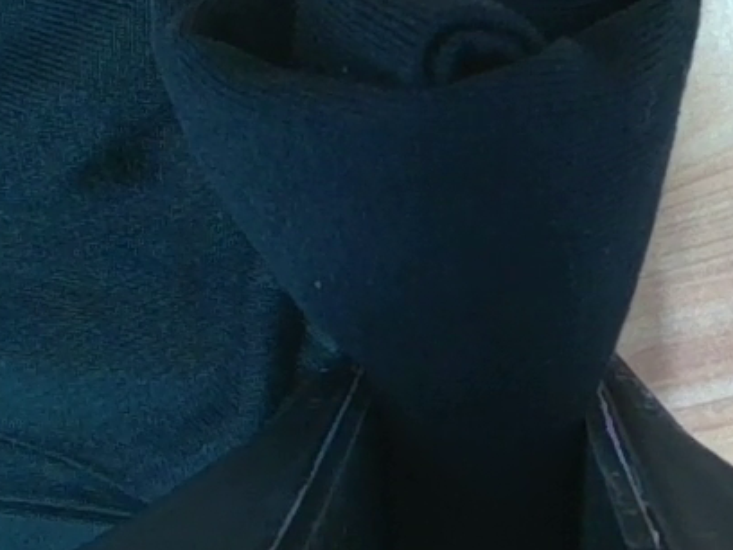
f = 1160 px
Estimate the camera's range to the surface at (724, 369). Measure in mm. 168 mm
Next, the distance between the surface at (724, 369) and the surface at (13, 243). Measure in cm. 10.3 cm
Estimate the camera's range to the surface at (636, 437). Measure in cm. 10.3 cm
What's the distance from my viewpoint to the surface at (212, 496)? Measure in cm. 9.5 cm
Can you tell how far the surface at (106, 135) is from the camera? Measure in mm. 154 mm
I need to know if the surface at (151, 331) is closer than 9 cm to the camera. No
